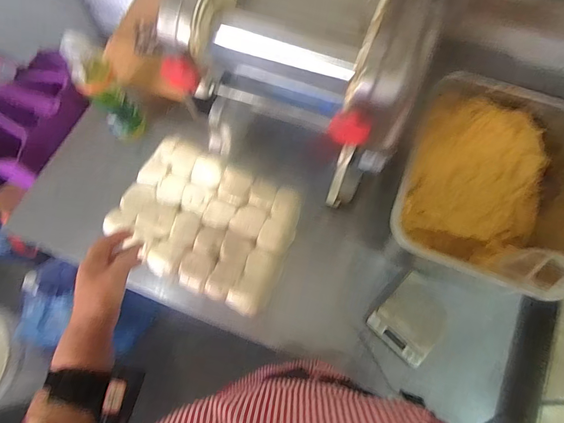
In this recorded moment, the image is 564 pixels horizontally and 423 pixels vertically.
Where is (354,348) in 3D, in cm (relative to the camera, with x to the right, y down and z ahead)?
(12.3, 23.1, 58.9)

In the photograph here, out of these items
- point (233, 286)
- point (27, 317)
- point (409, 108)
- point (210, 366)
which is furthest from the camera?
point (210, 366)

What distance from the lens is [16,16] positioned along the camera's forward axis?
1.07 m

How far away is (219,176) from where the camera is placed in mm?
641

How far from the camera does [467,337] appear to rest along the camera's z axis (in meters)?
0.57

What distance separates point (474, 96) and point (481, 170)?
0.14 metres

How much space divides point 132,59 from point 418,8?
56.4 centimetres

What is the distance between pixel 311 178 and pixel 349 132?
0.41 meters

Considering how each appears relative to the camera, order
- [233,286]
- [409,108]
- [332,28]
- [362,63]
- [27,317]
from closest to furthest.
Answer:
[362,63] < [409,108] < [332,28] < [233,286] < [27,317]

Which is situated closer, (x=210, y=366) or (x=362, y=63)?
(x=362, y=63)

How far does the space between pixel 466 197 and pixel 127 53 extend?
2.309ft

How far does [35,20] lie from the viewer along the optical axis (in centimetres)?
114.1

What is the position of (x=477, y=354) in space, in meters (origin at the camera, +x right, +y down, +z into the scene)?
(0.320, 0.233, 0.570)

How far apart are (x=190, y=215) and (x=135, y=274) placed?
14.7 cm

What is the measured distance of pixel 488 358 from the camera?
569 mm

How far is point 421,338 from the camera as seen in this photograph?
57.9 cm

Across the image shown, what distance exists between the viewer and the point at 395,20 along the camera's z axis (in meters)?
0.37

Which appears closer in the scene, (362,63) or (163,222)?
(362,63)

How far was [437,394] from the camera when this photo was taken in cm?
56.5

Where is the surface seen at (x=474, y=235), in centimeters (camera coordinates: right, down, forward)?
(33.6, 4.3, 60.9)

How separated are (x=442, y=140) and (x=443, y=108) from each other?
66 mm

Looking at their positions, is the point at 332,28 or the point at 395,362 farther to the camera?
the point at 395,362

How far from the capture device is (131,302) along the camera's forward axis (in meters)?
1.25
